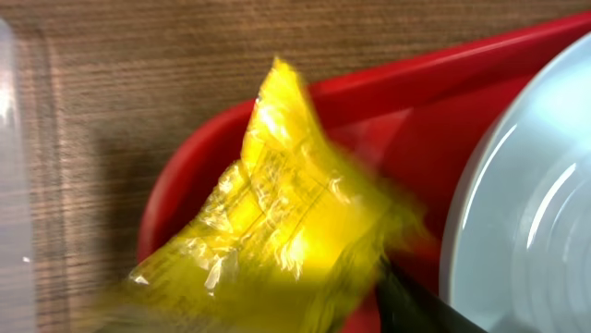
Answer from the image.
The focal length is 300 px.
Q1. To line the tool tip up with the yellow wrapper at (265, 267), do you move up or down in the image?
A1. Up.

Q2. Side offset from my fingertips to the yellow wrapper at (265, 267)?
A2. Left: 0.7 cm.

